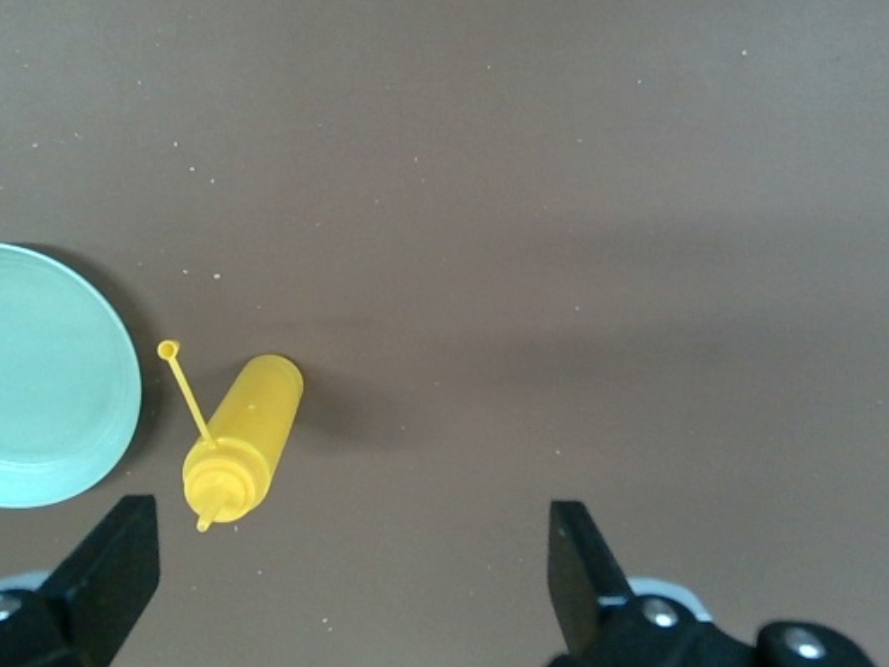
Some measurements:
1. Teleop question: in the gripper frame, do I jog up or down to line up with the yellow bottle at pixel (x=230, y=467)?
down
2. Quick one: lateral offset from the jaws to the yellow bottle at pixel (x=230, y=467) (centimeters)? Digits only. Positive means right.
-7.8
